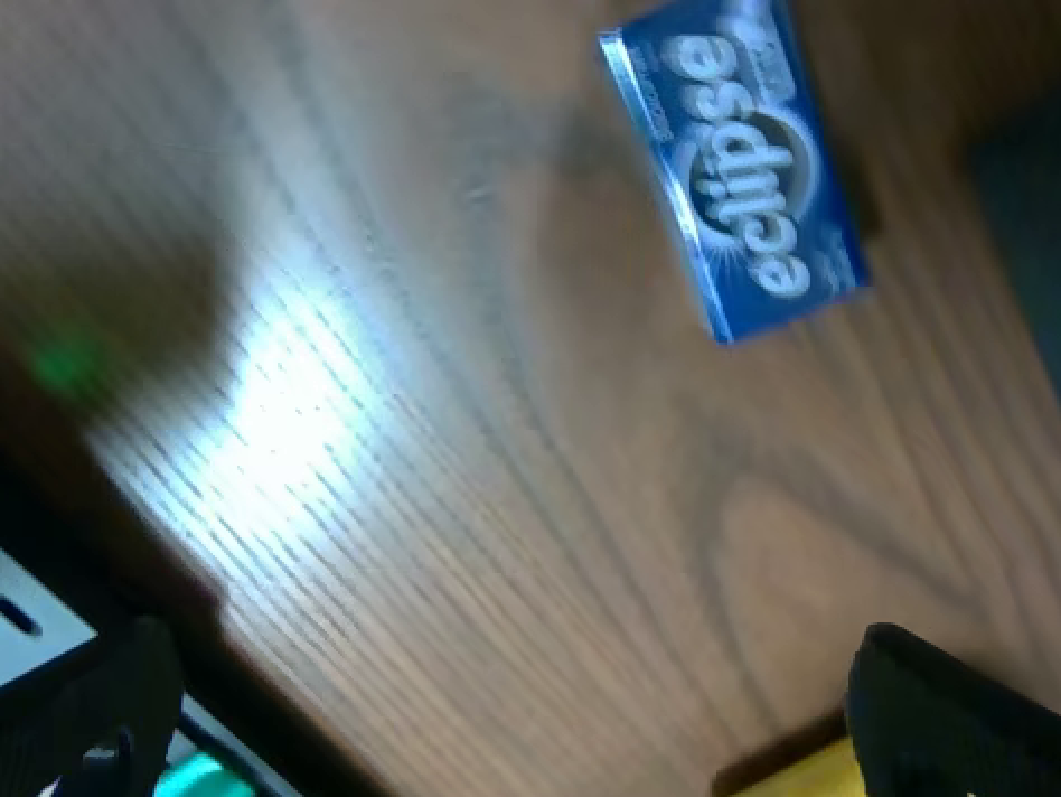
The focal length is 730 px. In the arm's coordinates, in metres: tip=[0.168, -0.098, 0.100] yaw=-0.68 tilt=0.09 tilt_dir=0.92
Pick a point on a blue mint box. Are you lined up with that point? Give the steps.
Blue mint box: at (703, 59)
Spot straight below the gripper: (506, 378)
Gap right in the picture: about 0.041 m
Gap up in the picture: about 0.080 m
Picture right, in the arm's axes = (cos(yaw), sin(yaw)) = (cos(-0.68), sin(-0.68)) = (0.778, -0.629)
Picture up, in the arm's axes = (-sin(yaw), cos(yaw)) = (0.629, 0.778)
Move = gap right * picture right + gap up * picture up = 0.041 * (0.778, -0.629) + 0.080 * (0.629, 0.778) = (0.082, 0.036) m
Goal = tip + move = (0.168, -0.098) + (0.082, 0.036) = (0.250, -0.062) m
Length of the move = sqrt(0.082^2 + 0.036^2) = 0.090 m
Lined up (within 0.02 m)? 0.090 >= 0.02, so no
